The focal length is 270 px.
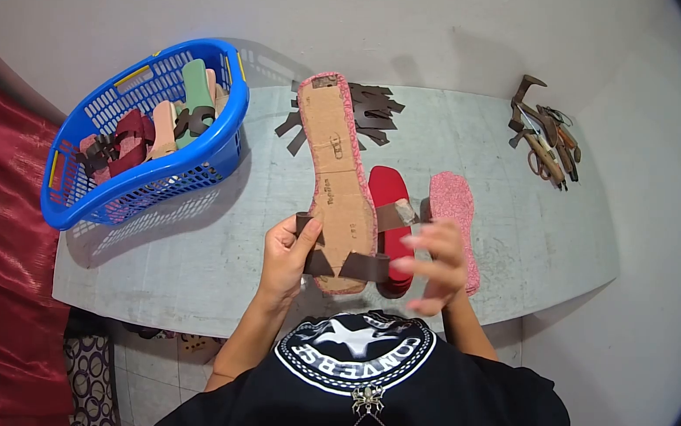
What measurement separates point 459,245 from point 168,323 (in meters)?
0.584

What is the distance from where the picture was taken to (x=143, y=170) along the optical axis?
37.1cm

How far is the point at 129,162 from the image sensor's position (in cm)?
46.8

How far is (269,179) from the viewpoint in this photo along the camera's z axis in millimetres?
610

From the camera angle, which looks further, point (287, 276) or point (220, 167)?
point (220, 167)

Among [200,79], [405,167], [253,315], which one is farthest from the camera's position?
[405,167]

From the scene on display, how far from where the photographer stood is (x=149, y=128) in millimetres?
540

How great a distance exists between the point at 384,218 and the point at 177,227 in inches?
20.51

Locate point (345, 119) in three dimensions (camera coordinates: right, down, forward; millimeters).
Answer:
(6, -90, 248)

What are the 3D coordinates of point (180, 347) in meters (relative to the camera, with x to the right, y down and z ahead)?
(-0.807, 0.697, 1.067)

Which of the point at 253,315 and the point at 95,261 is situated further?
the point at 95,261

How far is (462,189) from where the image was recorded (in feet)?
1.735

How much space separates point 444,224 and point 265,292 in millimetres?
203

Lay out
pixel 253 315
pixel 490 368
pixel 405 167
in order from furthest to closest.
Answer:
pixel 405 167
pixel 253 315
pixel 490 368

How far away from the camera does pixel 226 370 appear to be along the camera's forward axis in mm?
302

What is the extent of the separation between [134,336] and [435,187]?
1.624 metres

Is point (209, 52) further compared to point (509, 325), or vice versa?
point (509, 325)

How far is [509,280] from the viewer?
1.791 ft

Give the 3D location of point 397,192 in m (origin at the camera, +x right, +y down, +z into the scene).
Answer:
(0.117, -0.042, 0.543)

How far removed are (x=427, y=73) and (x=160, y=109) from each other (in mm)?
739

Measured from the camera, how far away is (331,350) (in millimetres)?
242

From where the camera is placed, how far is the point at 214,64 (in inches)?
20.48

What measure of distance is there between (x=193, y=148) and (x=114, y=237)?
0.420m
